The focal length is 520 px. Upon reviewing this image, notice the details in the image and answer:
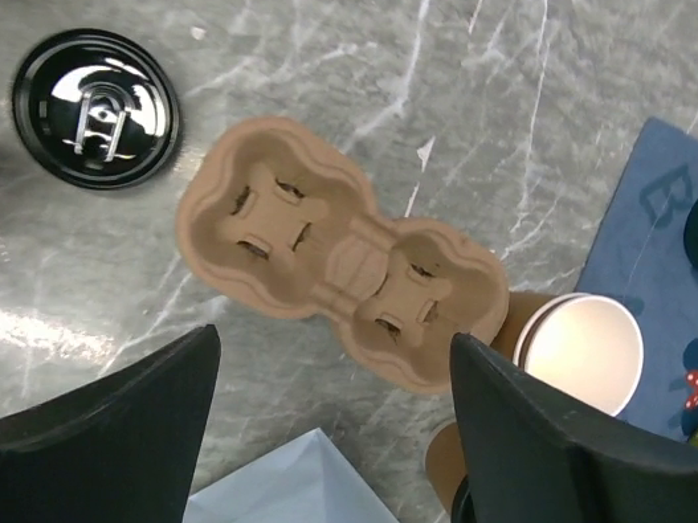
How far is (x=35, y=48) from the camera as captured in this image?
0.290 metres

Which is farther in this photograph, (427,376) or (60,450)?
(427,376)

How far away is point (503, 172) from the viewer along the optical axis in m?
0.412

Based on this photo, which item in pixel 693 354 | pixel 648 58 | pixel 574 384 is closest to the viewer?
pixel 574 384

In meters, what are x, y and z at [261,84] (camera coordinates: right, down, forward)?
(-0.059, -0.121, 0.357)

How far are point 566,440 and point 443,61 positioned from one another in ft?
1.193

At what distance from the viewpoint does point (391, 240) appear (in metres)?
0.327

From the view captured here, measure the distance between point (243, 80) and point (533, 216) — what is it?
0.247 m

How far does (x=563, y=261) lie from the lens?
43.4 centimetres

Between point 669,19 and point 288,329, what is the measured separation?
410 millimetres

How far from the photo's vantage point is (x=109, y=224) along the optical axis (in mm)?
341

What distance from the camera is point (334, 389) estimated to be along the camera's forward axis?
392 mm

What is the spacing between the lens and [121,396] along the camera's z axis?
0.092 meters

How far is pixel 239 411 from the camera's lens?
1.229 feet

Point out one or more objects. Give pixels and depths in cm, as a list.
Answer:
- cup carrier [343,257]: 31.4 cm
- loose black lid [97,107]: 31.3 cm

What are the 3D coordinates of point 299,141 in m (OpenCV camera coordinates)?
(-0.028, -0.068, 0.298)

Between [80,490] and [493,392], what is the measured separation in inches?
2.91

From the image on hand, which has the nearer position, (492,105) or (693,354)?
(492,105)
